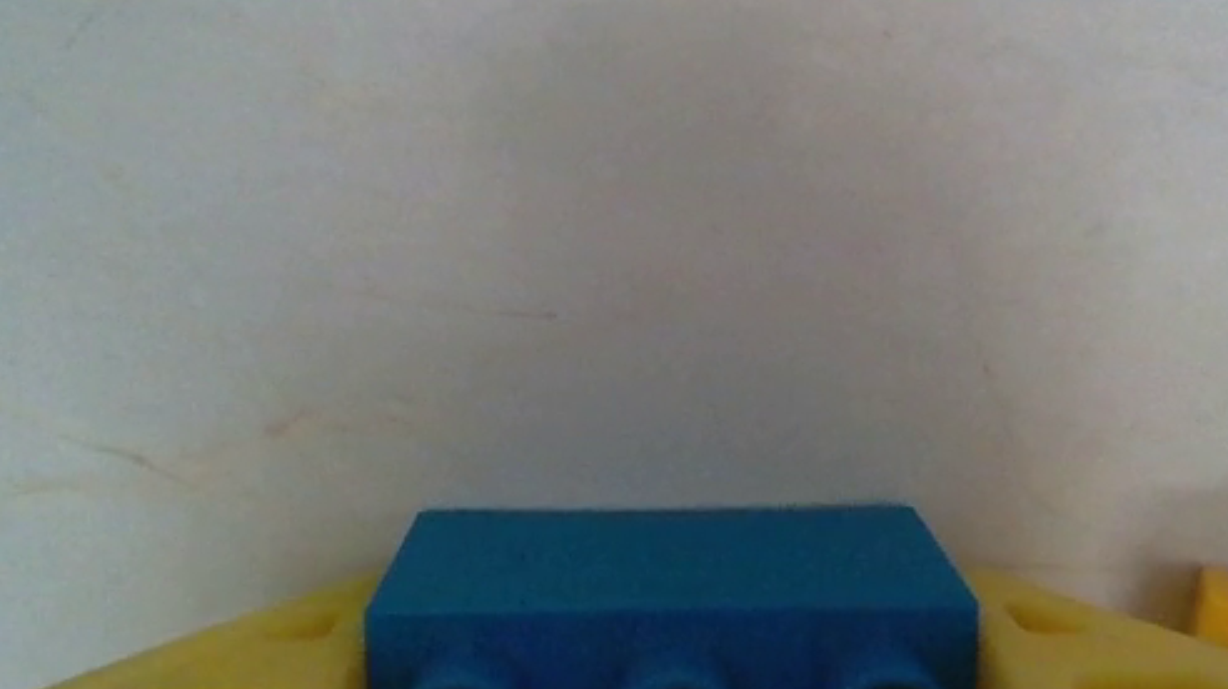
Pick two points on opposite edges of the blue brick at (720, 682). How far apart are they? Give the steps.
Actual size ≈ 4.7 cm
Edge pixels: (368, 682), (977, 682)
Size in pixels = 977 − 368 = 609 px
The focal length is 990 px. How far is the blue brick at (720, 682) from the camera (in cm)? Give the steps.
Depth = focal length × actual size / size in pixels = 990 × 4.7 / 609 = 7.6 cm
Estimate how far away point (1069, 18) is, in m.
0.088
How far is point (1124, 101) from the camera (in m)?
0.090
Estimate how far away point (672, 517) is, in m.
0.092
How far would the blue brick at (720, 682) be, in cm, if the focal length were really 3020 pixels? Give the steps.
Depth = focal length × actual size / size in pixels = 3020 × 4.7 / 609 = 23.3 cm
